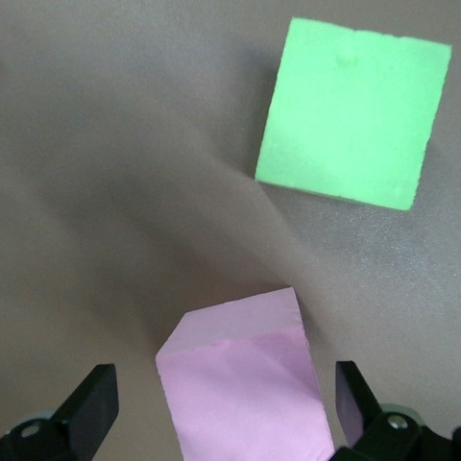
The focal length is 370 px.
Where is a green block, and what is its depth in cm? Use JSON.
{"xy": [355, 110], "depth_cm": 13.4}
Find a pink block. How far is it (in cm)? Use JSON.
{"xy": [240, 384], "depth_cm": 14.3}
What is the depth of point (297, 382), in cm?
14.2
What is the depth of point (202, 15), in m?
0.191
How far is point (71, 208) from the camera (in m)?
0.203
